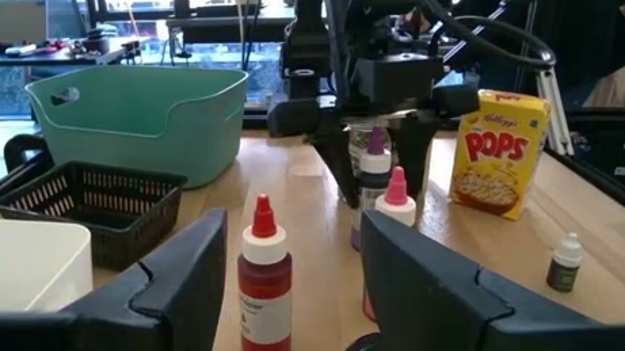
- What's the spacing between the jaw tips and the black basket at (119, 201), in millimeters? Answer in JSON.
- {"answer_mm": 410}
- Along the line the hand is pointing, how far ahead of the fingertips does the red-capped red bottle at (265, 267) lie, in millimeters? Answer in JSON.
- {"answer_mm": 129}
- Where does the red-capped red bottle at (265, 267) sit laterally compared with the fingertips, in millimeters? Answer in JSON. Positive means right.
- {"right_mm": -3}
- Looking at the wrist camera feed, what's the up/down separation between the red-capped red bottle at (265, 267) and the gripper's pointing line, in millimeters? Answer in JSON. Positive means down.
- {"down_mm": 101}
